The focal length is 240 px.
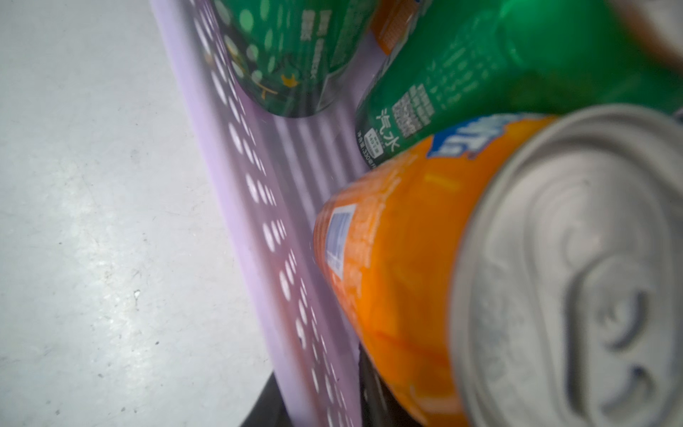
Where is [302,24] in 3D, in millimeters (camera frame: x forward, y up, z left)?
(71, 53, 9)

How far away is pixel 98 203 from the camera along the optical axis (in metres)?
0.125

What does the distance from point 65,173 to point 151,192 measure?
0.042 m

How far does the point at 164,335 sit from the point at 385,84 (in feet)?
0.522

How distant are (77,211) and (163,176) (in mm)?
44

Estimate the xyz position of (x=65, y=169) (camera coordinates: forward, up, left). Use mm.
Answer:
(124, 21, 138)

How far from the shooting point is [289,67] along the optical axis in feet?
0.294

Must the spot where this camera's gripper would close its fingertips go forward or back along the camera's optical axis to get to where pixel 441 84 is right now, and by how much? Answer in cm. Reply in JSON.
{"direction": "back", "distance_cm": 2.2}

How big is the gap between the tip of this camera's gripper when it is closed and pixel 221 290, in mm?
73

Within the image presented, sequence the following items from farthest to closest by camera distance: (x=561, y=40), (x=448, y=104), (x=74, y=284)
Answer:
(x=74, y=284), (x=448, y=104), (x=561, y=40)

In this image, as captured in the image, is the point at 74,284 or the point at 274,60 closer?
the point at 274,60

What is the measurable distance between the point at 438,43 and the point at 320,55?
4.0 centimetres

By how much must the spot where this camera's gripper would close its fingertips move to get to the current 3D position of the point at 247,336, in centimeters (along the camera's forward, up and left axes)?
(3.9, -1.4, 4.8)

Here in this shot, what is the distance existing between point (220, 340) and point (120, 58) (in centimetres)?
15.4

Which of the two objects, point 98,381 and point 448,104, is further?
point 98,381

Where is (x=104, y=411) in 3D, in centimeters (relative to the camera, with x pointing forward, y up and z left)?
(12.2, -9.4, 11.6)

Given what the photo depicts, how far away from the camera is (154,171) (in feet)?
0.428

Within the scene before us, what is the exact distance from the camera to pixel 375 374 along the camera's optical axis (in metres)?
0.073

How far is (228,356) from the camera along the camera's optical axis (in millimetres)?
132

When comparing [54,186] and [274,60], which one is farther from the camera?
[54,186]

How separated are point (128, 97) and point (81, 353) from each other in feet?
0.416

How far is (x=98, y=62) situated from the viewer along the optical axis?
0.128 metres

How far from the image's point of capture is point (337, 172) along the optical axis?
0.147 metres

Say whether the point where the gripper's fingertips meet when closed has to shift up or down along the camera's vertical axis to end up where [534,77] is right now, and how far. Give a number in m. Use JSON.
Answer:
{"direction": "up", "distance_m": 0.081}

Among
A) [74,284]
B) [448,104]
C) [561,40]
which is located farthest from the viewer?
[74,284]

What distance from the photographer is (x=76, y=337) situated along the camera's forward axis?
121mm

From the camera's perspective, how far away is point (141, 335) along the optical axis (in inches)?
4.96
